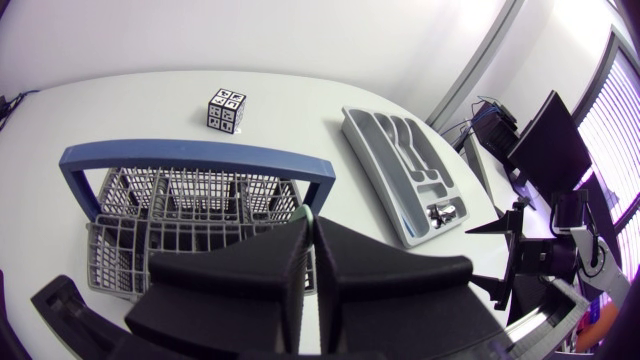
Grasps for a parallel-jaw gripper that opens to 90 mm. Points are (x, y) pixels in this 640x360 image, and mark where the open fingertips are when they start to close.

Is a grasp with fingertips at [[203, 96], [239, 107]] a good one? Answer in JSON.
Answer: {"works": false, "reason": "finger_hits_object"}

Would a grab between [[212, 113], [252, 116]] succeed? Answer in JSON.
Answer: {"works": false, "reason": "finger_hits_object"}

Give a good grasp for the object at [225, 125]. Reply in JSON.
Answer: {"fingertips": [[206, 109], [246, 114]]}

